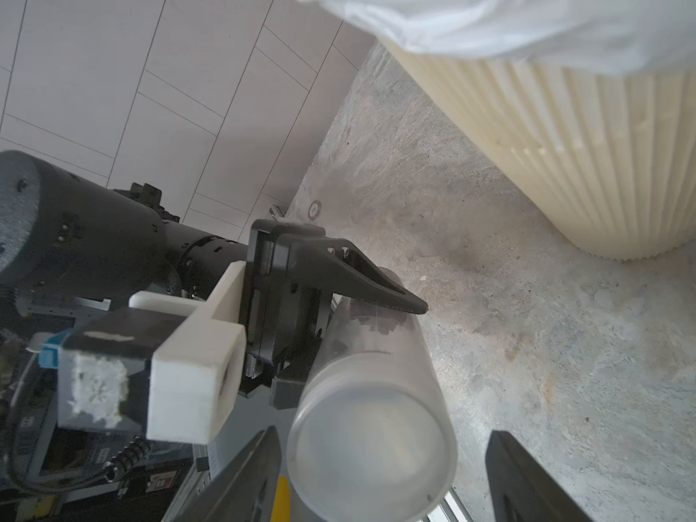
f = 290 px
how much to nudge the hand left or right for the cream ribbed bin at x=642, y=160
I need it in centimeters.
right by 9.4 cm
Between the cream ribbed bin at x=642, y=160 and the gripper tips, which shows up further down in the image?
the gripper tips
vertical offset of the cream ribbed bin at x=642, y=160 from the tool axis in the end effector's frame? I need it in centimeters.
up by 7.6 cm
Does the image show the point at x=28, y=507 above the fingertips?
no
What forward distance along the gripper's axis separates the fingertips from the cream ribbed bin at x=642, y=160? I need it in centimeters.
roughly 5.1 cm
